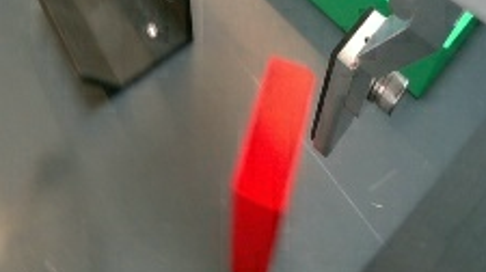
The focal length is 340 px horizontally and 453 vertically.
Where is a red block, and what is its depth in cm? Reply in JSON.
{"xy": [264, 173], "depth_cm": 15.3}
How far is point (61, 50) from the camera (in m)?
0.320
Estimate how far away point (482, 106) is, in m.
0.292
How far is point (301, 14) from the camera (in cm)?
34.2
